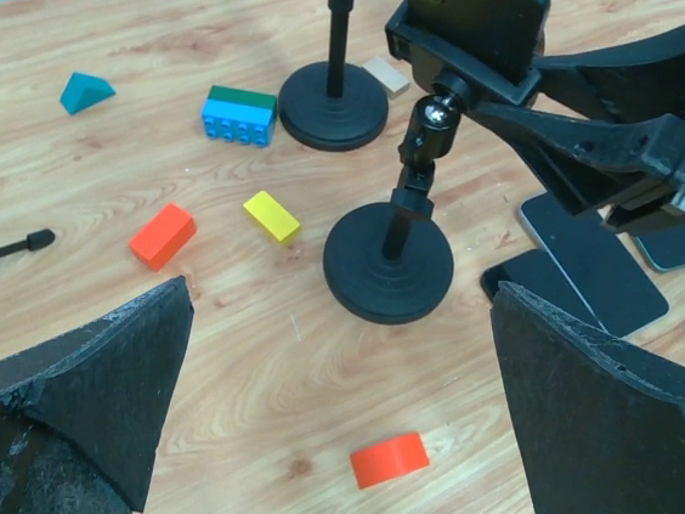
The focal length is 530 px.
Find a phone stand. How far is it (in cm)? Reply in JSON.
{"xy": [334, 107], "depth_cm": 52.0}
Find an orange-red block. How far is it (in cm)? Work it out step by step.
Position in the image: (170, 229)
Edge pixels: (140, 259), (186, 212)
Size in pixels = √((186 - 140)² + (259 - 212)²) = 66 px
True size ≈ 5.3 cm
Depth = focal length × true size / size in pixels = 530 × 5.3 / 66 = 42.6 cm
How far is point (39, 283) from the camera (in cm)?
42.5
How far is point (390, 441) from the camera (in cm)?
37.3
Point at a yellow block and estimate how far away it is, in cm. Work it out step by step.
Position in the image: (277, 221)
Edge pixels: (252, 198), (293, 236)
Size in pixels = √((293 - 252)² + (236 - 198)²) = 56 px
True size ≈ 5.1 cm
Depth = focal length × true size / size in pixels = 530 × 5.1 / 56 = 48.3 cm
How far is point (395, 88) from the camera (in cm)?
55.0
